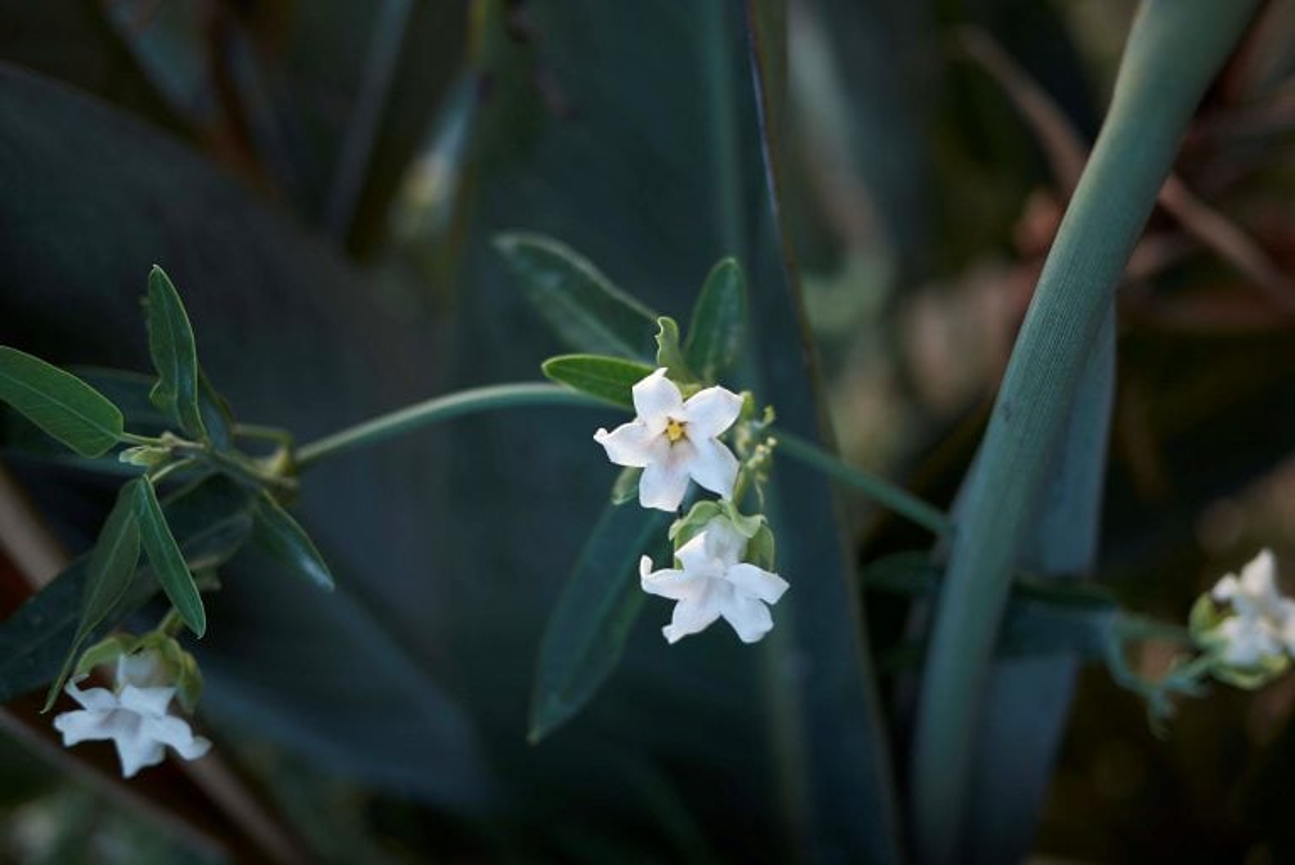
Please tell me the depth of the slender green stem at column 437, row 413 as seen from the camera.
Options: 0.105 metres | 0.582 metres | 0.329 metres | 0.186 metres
0.329 metres
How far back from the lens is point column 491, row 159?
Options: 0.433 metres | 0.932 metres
0.433 metres
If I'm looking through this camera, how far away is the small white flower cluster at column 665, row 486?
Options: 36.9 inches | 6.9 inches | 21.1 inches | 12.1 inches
12.1 inches
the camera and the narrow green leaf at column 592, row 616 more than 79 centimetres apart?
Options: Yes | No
No
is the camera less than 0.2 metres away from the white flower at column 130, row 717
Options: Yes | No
No
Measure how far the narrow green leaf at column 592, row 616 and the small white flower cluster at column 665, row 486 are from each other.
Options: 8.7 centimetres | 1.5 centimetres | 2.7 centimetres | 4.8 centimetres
4.8 centimetres
